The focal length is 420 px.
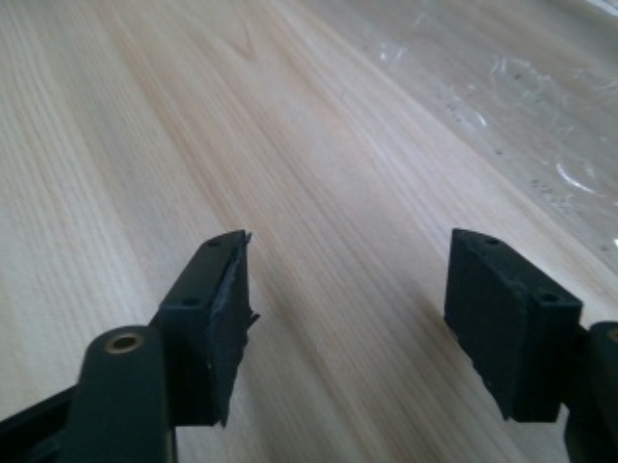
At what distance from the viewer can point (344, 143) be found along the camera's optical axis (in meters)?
0.132

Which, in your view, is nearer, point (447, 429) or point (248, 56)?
point (447, 429)

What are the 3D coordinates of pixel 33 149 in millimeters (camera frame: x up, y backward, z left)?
(26, -132, 87)

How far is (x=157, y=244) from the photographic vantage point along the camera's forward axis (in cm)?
11.7

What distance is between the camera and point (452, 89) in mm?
142

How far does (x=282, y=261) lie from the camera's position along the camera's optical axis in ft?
0.373

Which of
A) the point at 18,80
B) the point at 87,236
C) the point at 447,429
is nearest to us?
the point at 447,429

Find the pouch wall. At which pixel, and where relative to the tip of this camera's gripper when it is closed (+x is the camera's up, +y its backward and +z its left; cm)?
[578, 124], offset (4.1, -2.3, -7.8)

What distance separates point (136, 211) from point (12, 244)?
0.034m

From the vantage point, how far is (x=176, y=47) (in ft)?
0.504

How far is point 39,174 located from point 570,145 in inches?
6.48

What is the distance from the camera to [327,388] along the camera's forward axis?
0.324ft

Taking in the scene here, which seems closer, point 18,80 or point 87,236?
point 87,236

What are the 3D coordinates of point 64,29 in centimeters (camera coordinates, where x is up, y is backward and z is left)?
(7.7, -15.9, 9.3)

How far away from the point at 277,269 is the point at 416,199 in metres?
0.045

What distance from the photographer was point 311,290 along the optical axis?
11.0 cm

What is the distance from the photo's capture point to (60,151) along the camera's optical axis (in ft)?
0.431

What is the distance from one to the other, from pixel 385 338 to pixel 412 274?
1.9 centimetres
